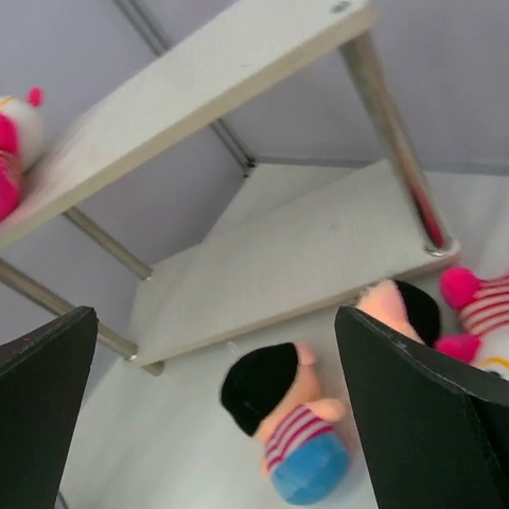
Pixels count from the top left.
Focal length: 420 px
1. Please report the left/right offset of the pink-limbed toy at (0,137) from the gripper. Use centimetres.
Left by 24.2 cm.
2. Please report the left/right offset of the corner toy at (271,398) from the gripper. Use centimetres.
Right by 5.3 cm.
3. How far does the hand need to go straight ahead to be even with the pink-limbed toy at (0,137) (centimetres)?
31.1 cm.
4. Along the approach direction, how far is the corner toy at (271,398) past the fingertips (centimetres)?
8.9 cm.
